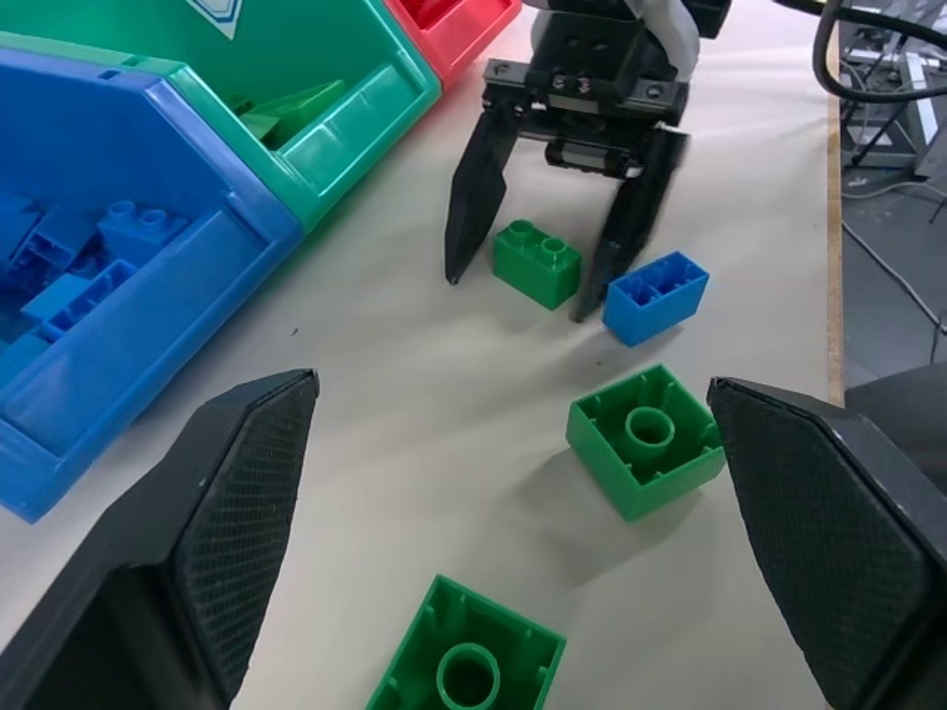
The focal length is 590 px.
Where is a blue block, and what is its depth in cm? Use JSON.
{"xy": [656, 296], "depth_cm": 19.7}
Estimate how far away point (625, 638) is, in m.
0.141
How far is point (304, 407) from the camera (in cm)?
9.6
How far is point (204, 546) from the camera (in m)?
0.062
